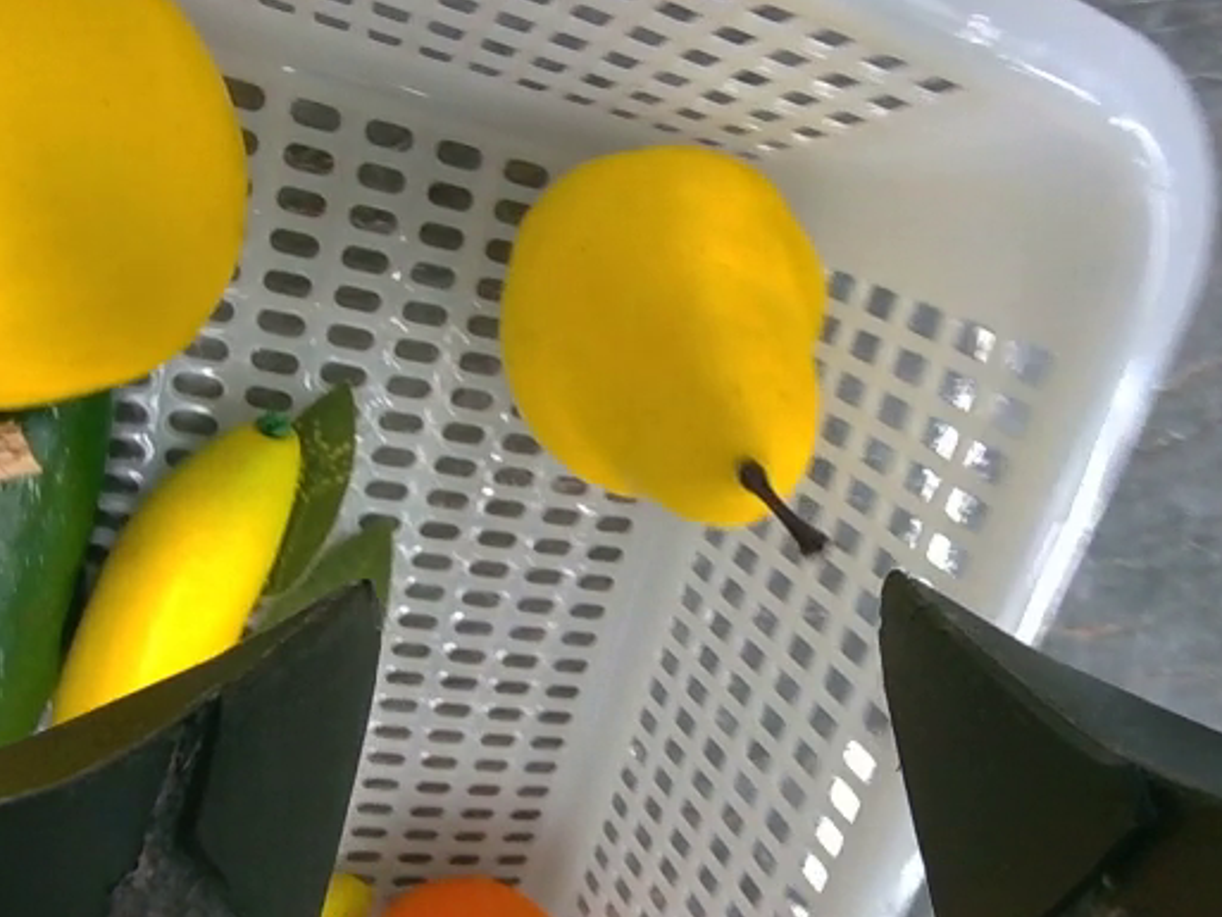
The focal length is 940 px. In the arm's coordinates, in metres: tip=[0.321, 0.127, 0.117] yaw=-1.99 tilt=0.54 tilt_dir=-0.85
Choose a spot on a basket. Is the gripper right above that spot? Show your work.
Basket: at (627, 722)
Where the gripper would land: (564, 475)
Error right in the picture ≈ 0.023 m
Error up in the picture ≈ -0.099 m
Picture right, in the arm's axes = (cos(yaw), sin(yaw)) = (cos(-1.99), sin(-1.99)) = (-0.407, -0.913)
Picture up, in the arm's axes = (-sin(yaw), cos(yaw)) = (0.913, -0.407)
Move = error right * picture right + error up * picture up = 0.023 * (-0.407, -0.913) + (-0.099) * (0.913, -0.407) = (-0.100, 0.019) m
New position = tip + move = (0.321, 0.127) + (-0.100, 0.019) = (0.221, 0.146) m
Length of the move = sqrt((-0.100)^2 + 0.019^2) = 0.102 m
Lined up (within 0.02 m)? 0.102 >= 0.02, so no
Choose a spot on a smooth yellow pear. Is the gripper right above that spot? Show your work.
Smooth yellow pear: at (663, 298)
Where the gripper would land: (564, 475)
Error right in the picture ≈ 0.019 m
Error up in the picture ≈ 0.039 m
Picture right, in the arm's axes = (cos(yaw), sin(yaw)) = (cos(-1.99), sin(-1.99)) = (-0.407, -0.913)
Picture up, in the arm's axes = (-sin(yaw), cos(yaw)) = (0.913, -0.407)
Move = error right * picture right + error up * picture up = 0.019 * (-0.407, -0.913) + 0.039 * (0.913, -0.407) = (0.028, -0.033) m
New position = tip + move = (0.321, 0.127) + (0.028, -0.033) = (0.349, 0.094) m
Length of the move = sqrt(0.028^2 + (-0.033)^2) = 0.043 m
Lined up (within 0.02 m)? 0.043 >= 0.02, so no
